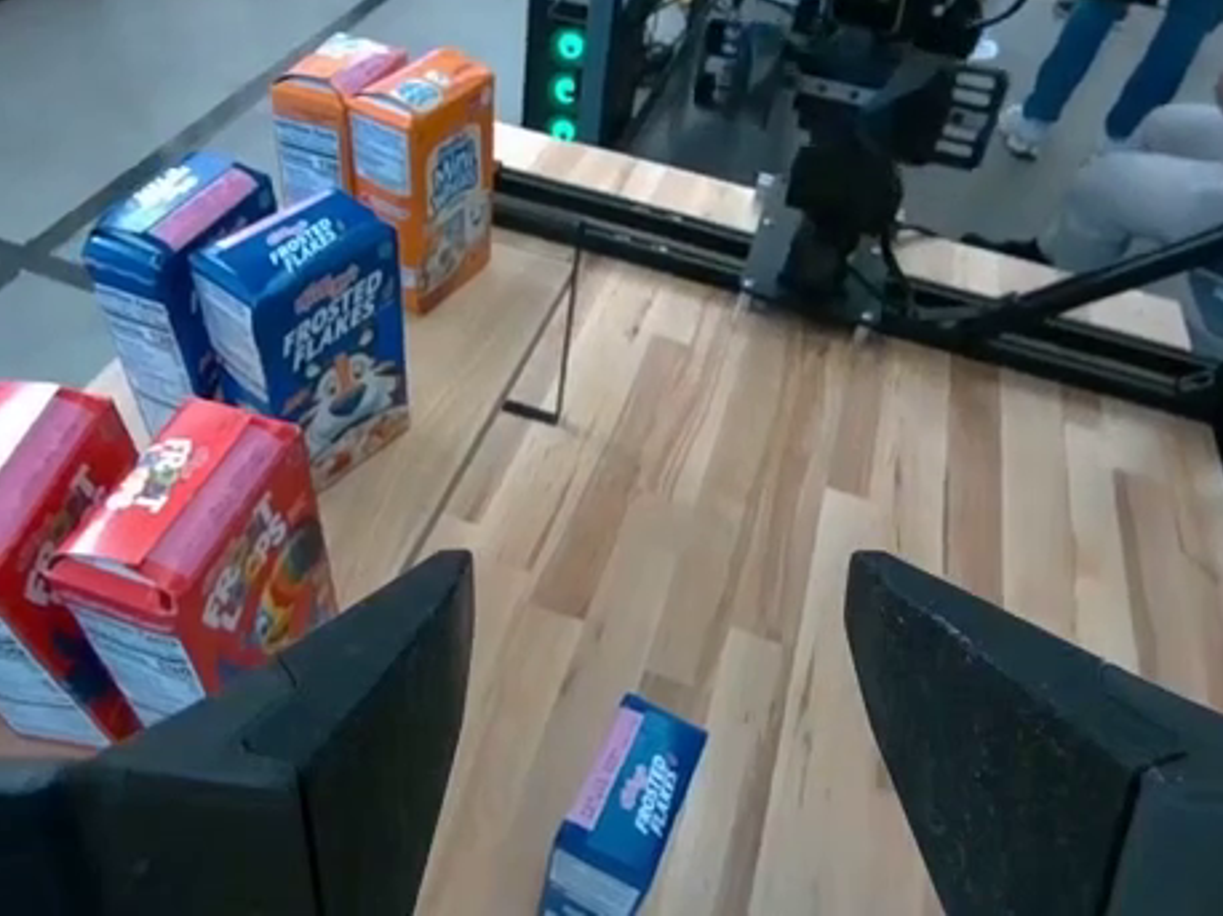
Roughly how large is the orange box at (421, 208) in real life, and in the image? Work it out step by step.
Real span ≈ 13.4 cm
Edge pixels: (421, 57), (421, 311)
Span in the image = 311 − 57 = 254 px
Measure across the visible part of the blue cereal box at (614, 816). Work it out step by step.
Real span ≈ 4.0 cm
Edge pixels: (575, 798), (666, 842)
Span in the image = √((666 − 575)² + (842 − 798)²) = 101 px
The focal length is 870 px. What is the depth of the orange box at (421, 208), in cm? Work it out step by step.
Distance from the camera = focal length × real span ÷ span in the image = 870 × 13.4 ÷ 254 = 45.9 cm
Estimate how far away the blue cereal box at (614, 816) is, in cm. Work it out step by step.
Distance from the camera = focal length × real span ÷ span in the image = 870 × 4.0 ÷ 101 = 34.5 cm
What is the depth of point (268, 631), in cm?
29.7
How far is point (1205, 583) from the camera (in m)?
0.625
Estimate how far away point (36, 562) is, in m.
0.251
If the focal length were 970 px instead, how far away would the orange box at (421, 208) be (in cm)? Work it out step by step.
Distance from the camera = focal length × real span ÷ span in the image = 970 × 13.4 ÷ 254 = 51.2 cm
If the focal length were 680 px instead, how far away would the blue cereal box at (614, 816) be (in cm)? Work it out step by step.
Distance from the camera = focal length × real span ÷ span in the image = 680 × 4.0 ÷ 101 = 26.9 cm
